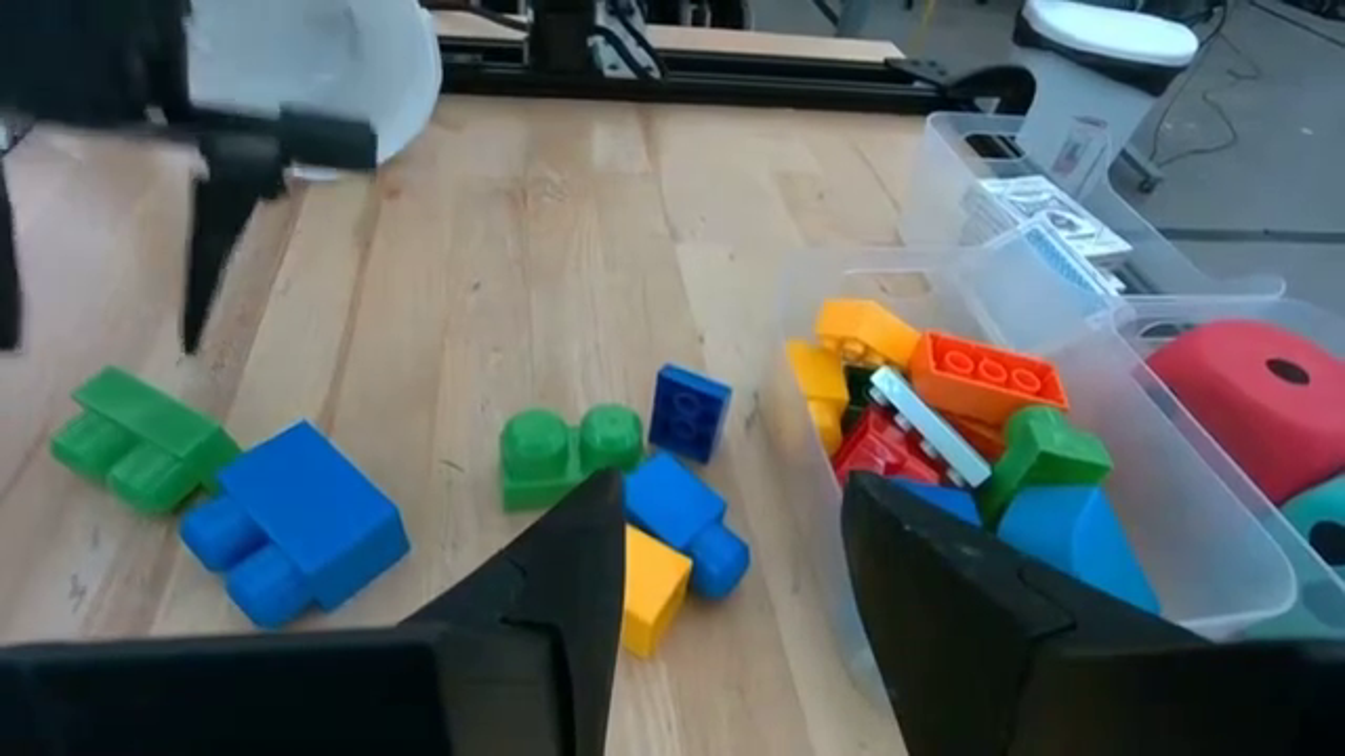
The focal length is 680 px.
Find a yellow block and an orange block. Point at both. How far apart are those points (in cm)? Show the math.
Yellow block: at (656, 565), depth ≈ 25.4 cm
Orange block: at (978, 381), depth ≈ 29.8 cm
Difference across the image ≈ 15.6 cm
Depth difference = 29.8 - 25.4 = 4.4 cm
Distance = sqrt(difference across the image^2 + depth difference^2) = sqrt(15.6^2 + 4.4^2) = 16.2 cm
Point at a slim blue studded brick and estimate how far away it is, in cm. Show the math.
Position in the image: (694, 397)
Edges: (655, 402), (722, 427)
Size in pixels = sqrt((722 - 655)^2 + (427 - 402)^2) = 72 px
Physical size ≈ 3.3 cm
Depth = focal length * physical size / size in pixels = 680 * 3.3 / 72 = 31.2 cm
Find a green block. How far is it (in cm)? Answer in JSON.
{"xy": [141, 444], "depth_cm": 26.6}
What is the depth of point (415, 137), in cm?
50.0
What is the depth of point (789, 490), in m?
0.318
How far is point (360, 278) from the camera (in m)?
0.386
